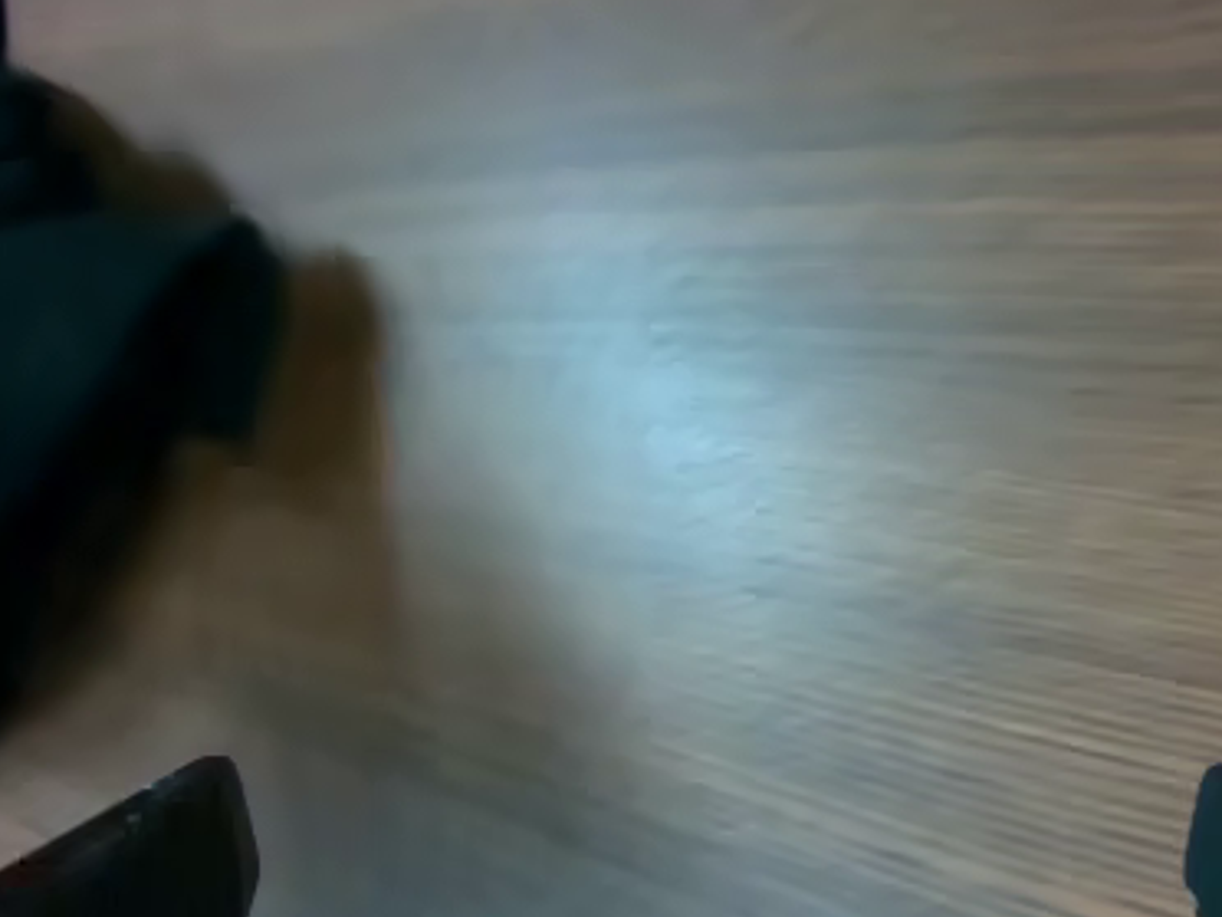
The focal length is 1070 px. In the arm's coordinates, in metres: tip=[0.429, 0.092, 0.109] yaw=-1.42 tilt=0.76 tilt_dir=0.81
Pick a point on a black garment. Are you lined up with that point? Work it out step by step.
Black garment: at (27, 330)
Going straight down, the gripper lands at: (1073, 698)
Gap right in the picture ≈ -0.305 m
Gap up in the picture ≈ 0.097 m
Picture right, in the arm's axes = (cos(yaw), sin(yaw)) = (cos(-1.42), sin(-1.42)) = (0.150, -0.989)
Picture up, in the arm's axes = (-sin(yaw), cos(yaw)) = (0.989, 0.150)
Move = gap right * picture right + gap up * picture up = -0.305 * (0.150, -0.989) + 0.097 * (0.989, 0.150) = (0.050, 0.316) m
Target = tip + move = (0.429, 0.092) + (0.050, 0.316) = (0.479, 0.408) m
Length of the move = sqrt(0.050^2 + 0.316^2) = 0.320 m
Lined up (within 0.02 m)? 0.320 >= 0.02, so no
